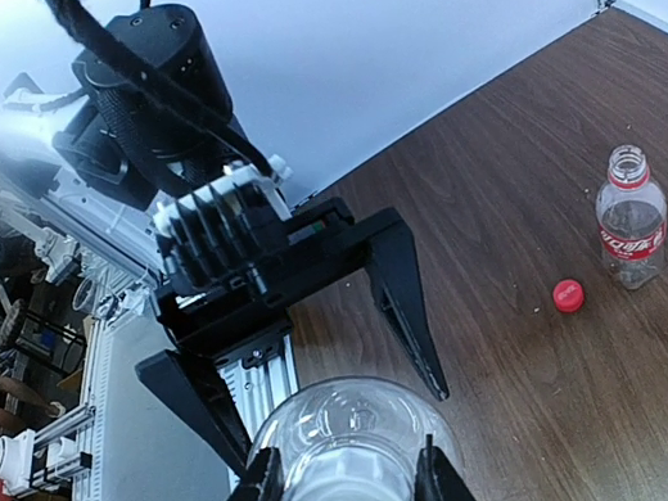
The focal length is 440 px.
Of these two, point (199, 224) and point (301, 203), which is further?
point (301, 203)

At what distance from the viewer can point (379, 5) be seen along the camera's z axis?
56.0cm

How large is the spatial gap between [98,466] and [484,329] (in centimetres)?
71.3

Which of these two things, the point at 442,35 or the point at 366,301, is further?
the point at 442,35

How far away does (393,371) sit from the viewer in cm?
45.8

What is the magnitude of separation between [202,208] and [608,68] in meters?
0.615

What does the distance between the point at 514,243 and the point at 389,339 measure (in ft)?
0.579

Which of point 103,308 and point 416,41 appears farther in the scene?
point 103,308

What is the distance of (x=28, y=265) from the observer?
10.173 feet

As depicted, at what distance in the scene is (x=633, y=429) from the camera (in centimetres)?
28.7

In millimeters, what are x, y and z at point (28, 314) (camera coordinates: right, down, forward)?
(-1866, 401, 2203)

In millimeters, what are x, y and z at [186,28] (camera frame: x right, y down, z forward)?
(-63, -94, 162)

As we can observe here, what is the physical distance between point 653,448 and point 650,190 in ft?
0.694

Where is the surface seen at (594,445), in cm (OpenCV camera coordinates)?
(22.1, 16.8, 30.2)

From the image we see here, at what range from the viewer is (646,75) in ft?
1.462

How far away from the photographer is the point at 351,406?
0.120 metres

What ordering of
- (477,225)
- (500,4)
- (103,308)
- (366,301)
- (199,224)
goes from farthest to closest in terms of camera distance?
(103,308) → (500,4) → (366,301) → (477,225) → (199,224)

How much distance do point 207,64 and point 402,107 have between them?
0.560 m

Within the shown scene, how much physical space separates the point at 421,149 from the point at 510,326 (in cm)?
31.5

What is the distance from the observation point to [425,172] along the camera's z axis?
1.945 ft

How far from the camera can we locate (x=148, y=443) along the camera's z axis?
616 millimetres

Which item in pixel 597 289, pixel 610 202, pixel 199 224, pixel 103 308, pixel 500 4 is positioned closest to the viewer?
pixel 199 224

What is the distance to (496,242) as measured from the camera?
47.0 centimetres
